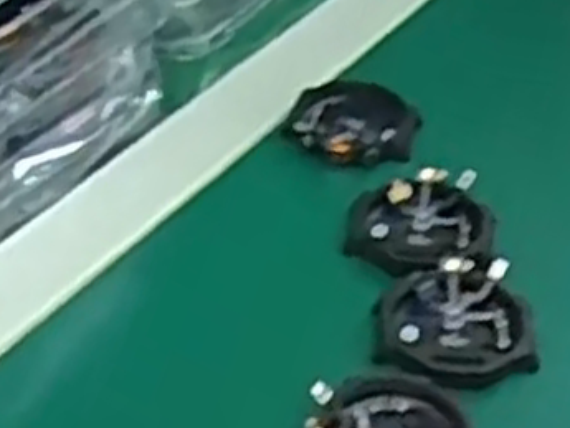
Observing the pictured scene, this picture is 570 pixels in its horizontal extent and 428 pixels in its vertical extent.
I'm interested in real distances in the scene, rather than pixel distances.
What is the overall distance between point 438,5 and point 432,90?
0.06 metres

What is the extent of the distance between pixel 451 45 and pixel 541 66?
0.161ft

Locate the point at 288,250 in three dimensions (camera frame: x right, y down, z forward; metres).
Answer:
(0.001, 0.014, 0.471)

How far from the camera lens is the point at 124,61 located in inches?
19.49

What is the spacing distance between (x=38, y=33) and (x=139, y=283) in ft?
0.34

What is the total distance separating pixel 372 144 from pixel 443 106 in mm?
202

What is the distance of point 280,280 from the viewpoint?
1.554 ft

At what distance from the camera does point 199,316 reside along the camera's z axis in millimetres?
476

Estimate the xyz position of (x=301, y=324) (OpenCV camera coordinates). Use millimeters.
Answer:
(7, 44, 477)

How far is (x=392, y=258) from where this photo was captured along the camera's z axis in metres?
0.44

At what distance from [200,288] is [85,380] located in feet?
0.19

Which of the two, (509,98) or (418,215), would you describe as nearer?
(418,215)

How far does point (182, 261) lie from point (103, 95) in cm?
8.0

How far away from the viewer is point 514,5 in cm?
61.5

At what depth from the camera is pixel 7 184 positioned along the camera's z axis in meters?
0.45

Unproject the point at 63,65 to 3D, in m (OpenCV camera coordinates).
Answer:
(-0.086, -0.057, 0.460)

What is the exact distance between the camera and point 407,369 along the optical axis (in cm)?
39.5

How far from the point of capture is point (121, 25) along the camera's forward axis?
48.3 centimetres

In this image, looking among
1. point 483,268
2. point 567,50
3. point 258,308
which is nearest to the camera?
point 483,268

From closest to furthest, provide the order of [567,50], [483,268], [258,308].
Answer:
[483,268], [258,308], [567,50]

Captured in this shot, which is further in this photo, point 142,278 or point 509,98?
point 509,98

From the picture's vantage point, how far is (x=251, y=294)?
475 mm

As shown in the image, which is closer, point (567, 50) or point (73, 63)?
point (73, 63)
